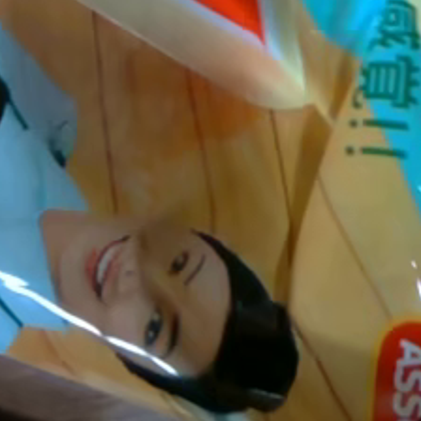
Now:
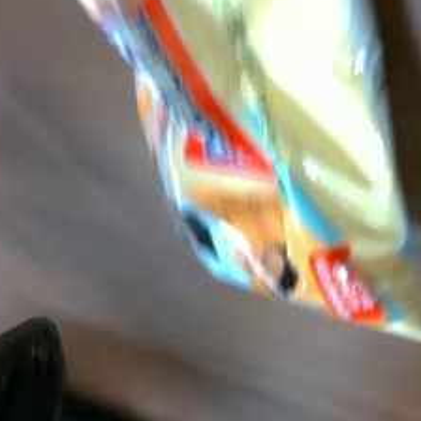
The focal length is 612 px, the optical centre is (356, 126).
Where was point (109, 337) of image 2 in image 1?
out of view
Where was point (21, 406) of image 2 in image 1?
on the gripper
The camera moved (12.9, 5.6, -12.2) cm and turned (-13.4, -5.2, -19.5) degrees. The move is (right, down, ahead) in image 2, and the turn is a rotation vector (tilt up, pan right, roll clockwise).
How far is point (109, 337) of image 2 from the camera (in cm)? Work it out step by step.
Same point in image 1: out of view, so can't triangulate
Estimated depth ≈ 40.5 cm
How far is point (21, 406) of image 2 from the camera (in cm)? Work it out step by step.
Same point in image 1: it moves with the camera, so can't triangulate
Estimated depth ≈ 8.3 cm
